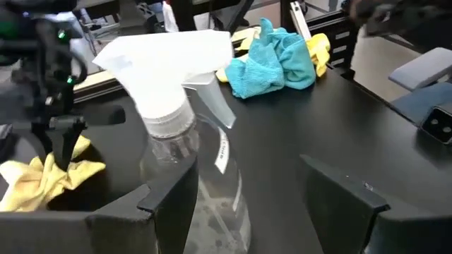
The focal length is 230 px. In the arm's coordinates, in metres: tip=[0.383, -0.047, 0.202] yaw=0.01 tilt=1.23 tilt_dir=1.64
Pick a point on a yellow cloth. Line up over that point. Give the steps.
Yellow cloth: pixel (38, 182)
Where the gripper would land: below the image
Gap right in the image ≈ -0.315 m
Gap up in the image ≈ 0.130 m
Image right, in the arm's axes = (cos(yaw), sin(yaw)) = (cos(0.01), sin(0.01)) = (1.000, 0.010)
Image up, in the arm's axes = (-sin(yaw), cos(yaw)) = (-0.010, 1.000)
Move = gap right × image right + gap up × image up = -0.315 × (1.000, 0.010) + 0.130 × (-0.010, 1.000) = (-0.316, 0.127) m
Target = tip + move = (0.383, -0.047) + (-0.316, 0.127) = (0.067, 0.080) m
Length of the move = √((-0.316)² + 0.127²) = 0.341 m
Already lined up (within 0.02 m)? 0.341 ≥ 0.02, so no
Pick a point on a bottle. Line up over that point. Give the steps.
Bottle: pixel (186, 135)
Where the gripper would land: below the image
Gap right in the image ≈ -0.040 m
Gap up in the image ≈ 0.041 m
Image right, in the arm's axes = (cos(yaw), sin(yaw)) = (cos(0.01), sin(0.01)) = (1.000, 0.010)
Image up, in the arm's axes = (-sin(yaw), cos(yaw)) = (-0.010, 1.000)
Move = gap right × image right + gap up × image up = -0.040 × (1.000, 0.010) + 0.041 × (-0.010, 1.000) = (-0.040, 0.041) m
Target = tip + move = (0.383, -0.047) + (-0.040, 0.041) = (0.343, -0.006) m
Length of the move = √((-0.040)² + 0.041²) = 0.057 m
Already lined up (within 0.02 m)? 0.057 ≥ 0.02, so no
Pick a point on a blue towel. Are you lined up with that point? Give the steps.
Blue towel: pixel (278, 66)
Where the gripper would land: below the image
Gap right in the image ≈ 0.072 m
Gap up in the image ≈ 0.368 m
Image right, in the arm's axes = (cos(yaw), sin(yaw)) = (cos(0.01), sin(0.01)) = (1.000, 0.010)
Image up, in the arm's axes = (-sin(yaw), cos(yaw)) = (-0.010, 1.000)
Move = gap right × image right + gap up × image up = 0.072 × (1.000, 0.010) + 0.368 × (-0.010, 1.000) = (0.068, 0.369) m
Target = tip + move = (0.383, -0.047) + (0.068, 0.369) = (0.451, 0.322) m
Length of the move = √(0.068² + 0.369²) = 0.375 m
Lined up (within 0.02 m)? 0.375 ≥ 0.02, so no
